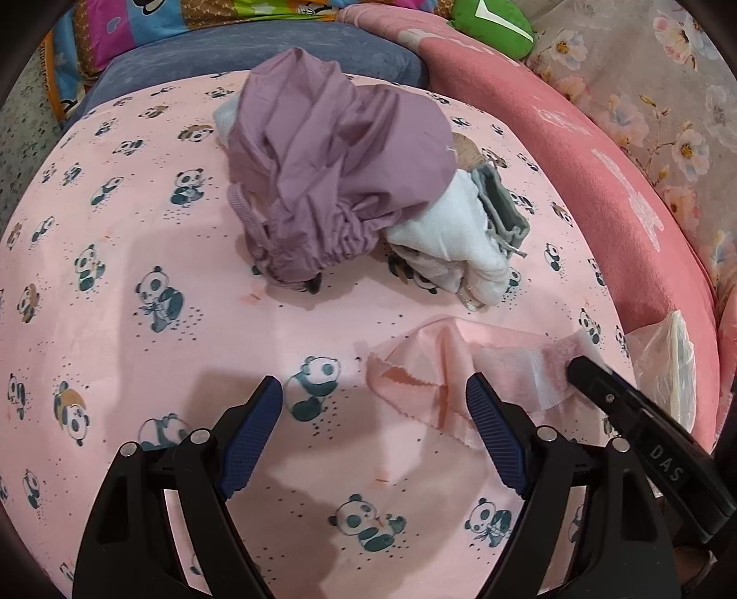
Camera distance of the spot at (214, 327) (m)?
0.122
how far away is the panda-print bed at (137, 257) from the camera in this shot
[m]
0.121
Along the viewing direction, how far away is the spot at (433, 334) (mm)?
149
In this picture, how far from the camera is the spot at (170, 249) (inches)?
5.1
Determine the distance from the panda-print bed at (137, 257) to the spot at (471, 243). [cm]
18.1
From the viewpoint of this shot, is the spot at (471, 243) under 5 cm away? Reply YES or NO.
NO
